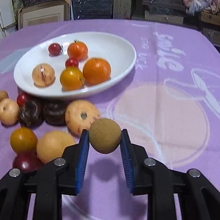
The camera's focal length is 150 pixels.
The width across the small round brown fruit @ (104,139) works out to 1.0 inches.
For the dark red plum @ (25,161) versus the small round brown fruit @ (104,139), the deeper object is the dark red plum.
